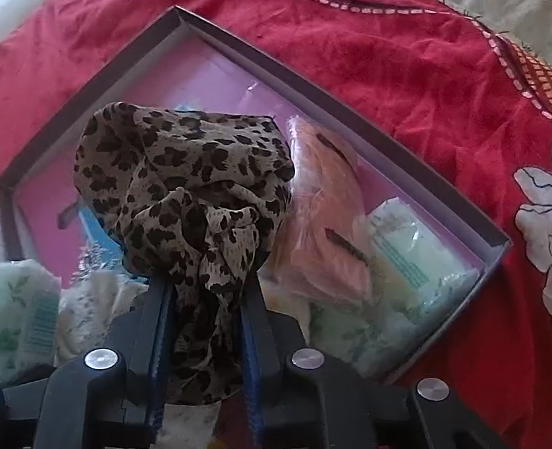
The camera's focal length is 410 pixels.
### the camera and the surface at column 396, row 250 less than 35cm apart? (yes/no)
Yes.

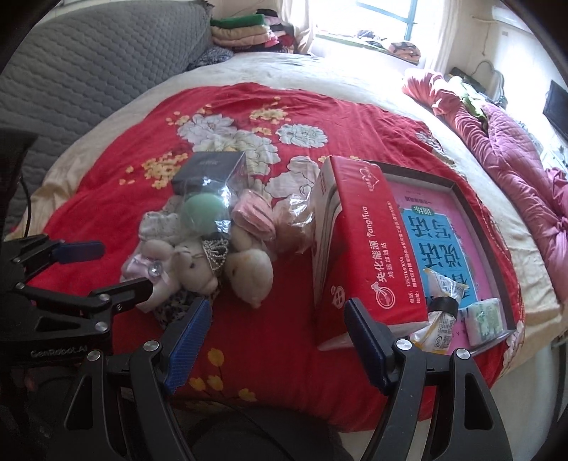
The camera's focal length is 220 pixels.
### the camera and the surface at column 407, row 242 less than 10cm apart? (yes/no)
No.

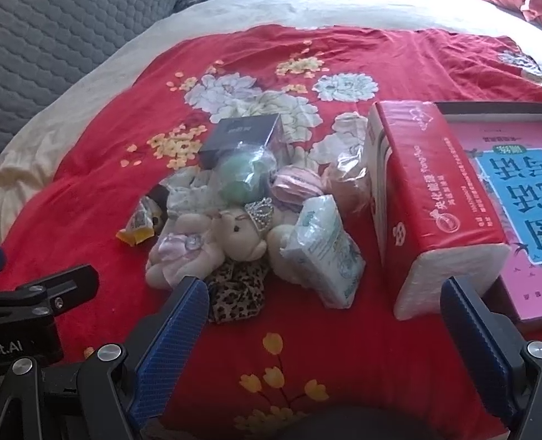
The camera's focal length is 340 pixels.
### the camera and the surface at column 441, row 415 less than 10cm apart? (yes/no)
No.

